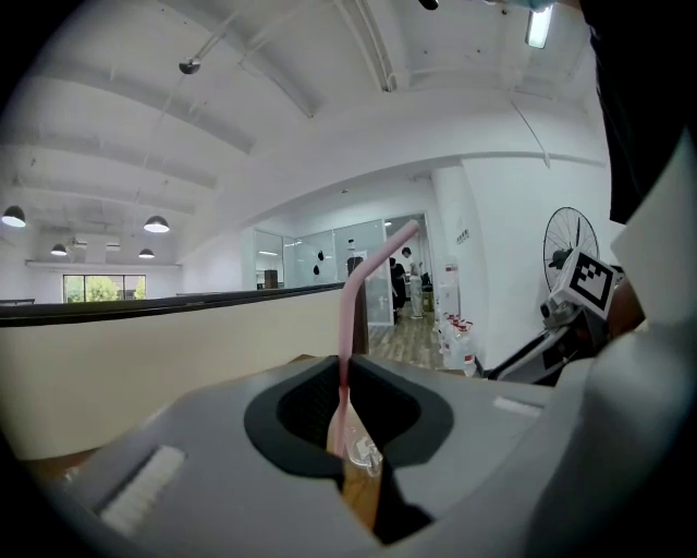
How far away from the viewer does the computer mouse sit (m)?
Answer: I can't spot any computer mouse.
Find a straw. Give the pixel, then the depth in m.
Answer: 346,317, 0.10m
